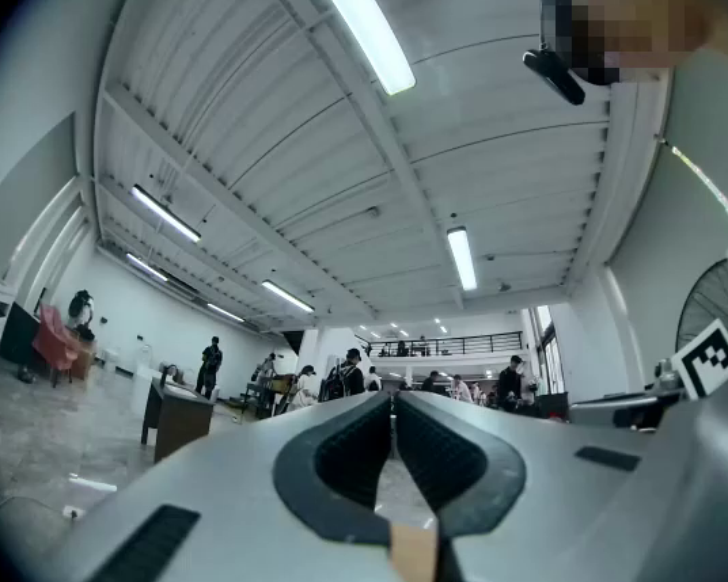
Input: Estimate the distance from the camera to the point at (216, 223). In feet, please. No need to be exact. Don't use digits.
Output: nine feet
Input: how far apart the point at (380, 208) and the point at (216, 223)
In feet, please. No need to be exact. Don't use digits.
Output: eight feet
Input: For this image, determine the depth of the point at (277, 121). In feet, please. No need to be exact. Don't use digits.
Output: five feet
Input: Depth to the point at (203, 265), please. In feet, please. No need to be exact. Don't use digits.
Output: twelve feet
